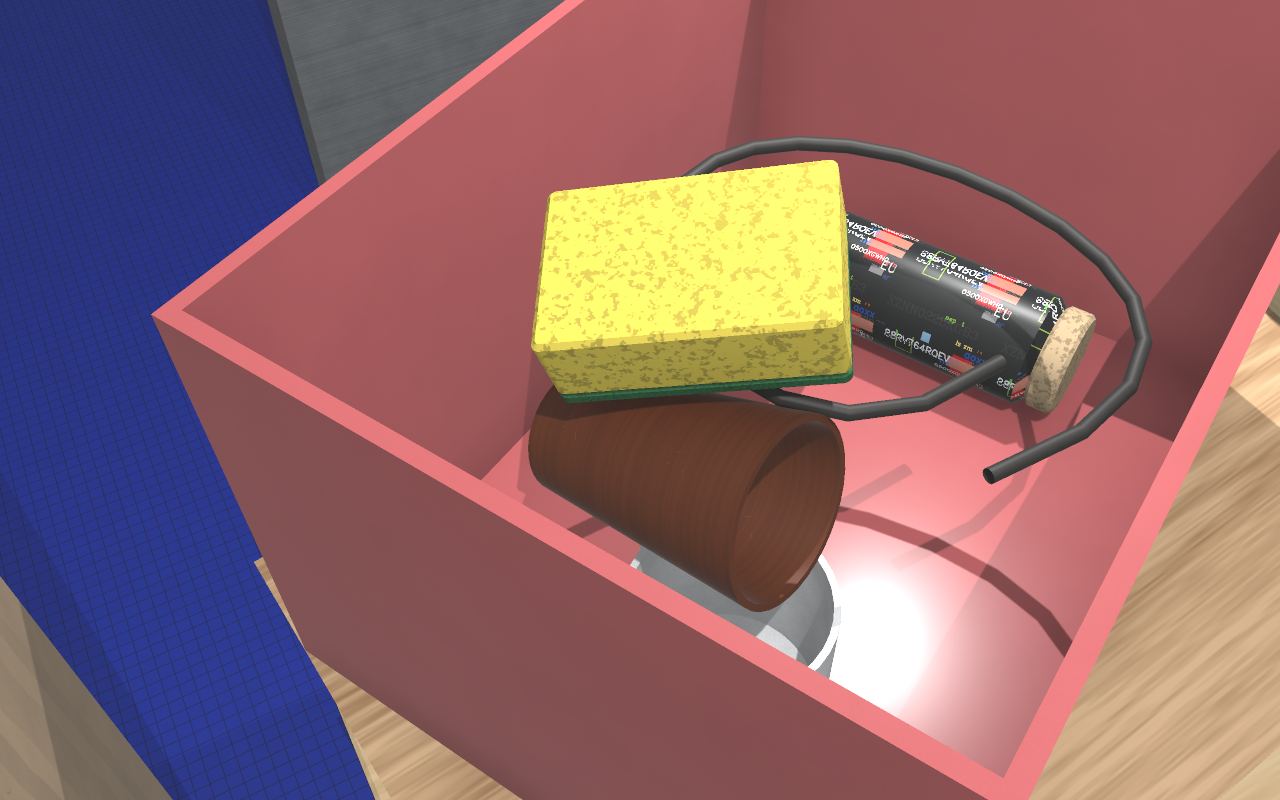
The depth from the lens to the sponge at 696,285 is 16.4 inches.
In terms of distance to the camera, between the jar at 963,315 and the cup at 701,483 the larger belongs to the jar.
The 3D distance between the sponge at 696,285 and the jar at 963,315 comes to 9.7 inches.
